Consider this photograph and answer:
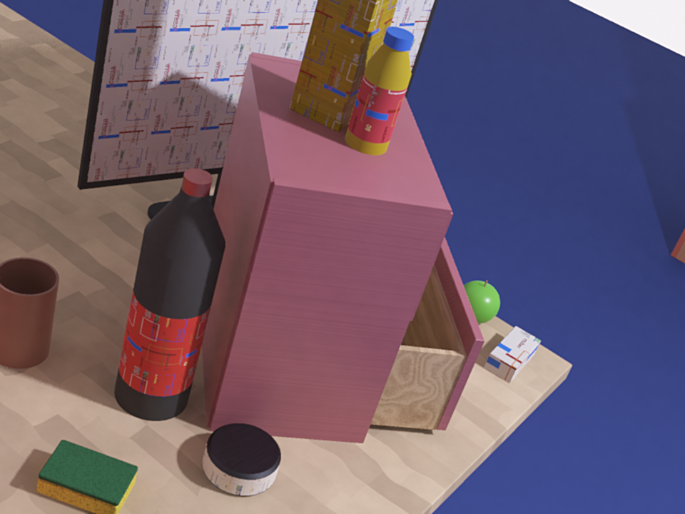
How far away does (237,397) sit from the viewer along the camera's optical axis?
1.207m

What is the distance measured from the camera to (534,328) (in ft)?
9.905

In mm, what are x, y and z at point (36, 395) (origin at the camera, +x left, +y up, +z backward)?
(351, -159, -1207)

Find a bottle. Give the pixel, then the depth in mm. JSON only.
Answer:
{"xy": [381, 94], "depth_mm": 1105}

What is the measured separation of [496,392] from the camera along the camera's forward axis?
56.38 inches

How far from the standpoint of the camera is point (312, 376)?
1.205 meters

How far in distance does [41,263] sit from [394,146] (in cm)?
43.3

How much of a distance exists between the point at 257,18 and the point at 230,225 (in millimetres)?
293

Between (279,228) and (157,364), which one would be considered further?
(157,364)

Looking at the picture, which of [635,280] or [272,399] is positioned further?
[635,280]

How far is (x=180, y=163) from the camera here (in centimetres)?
143.4

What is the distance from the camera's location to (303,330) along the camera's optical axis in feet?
3.813

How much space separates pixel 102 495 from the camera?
108.1cm

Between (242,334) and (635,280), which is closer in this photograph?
(242,334)

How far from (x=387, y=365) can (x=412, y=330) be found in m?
0.219

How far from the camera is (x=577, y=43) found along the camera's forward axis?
5.083 meters

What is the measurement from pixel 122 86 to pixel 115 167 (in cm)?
12.0

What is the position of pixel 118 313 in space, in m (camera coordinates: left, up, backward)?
(0.289, -0.073, -1.361)
